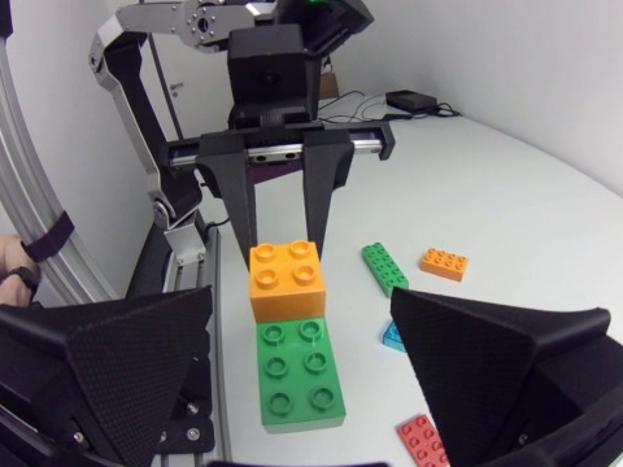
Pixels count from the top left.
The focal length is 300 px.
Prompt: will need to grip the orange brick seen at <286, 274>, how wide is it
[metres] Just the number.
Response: 0.031

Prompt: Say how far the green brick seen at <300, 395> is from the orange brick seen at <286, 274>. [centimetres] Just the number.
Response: 5.3

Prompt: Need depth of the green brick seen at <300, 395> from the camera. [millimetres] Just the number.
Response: 95

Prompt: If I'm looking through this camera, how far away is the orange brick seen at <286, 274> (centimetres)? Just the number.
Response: 12.8

